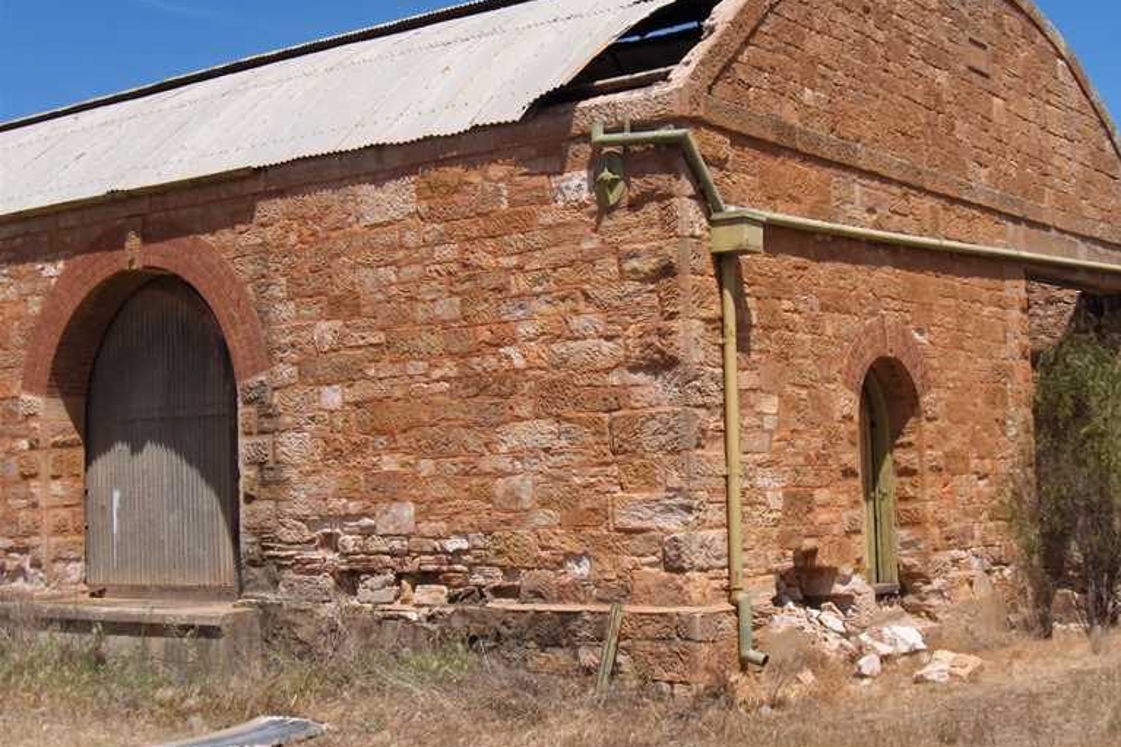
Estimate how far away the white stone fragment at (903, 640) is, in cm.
1022.7
